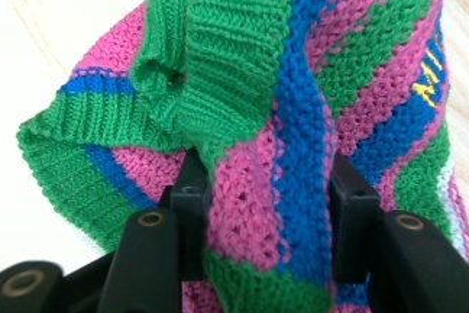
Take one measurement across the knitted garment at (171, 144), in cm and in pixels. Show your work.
Real size ≈ 13.0 cm
Endpoints: (20, 144), (448, 144)
Size in the image = 448 − 20 = 428 px
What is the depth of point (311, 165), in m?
0.07
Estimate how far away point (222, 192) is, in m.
0.07
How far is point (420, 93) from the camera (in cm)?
8.7
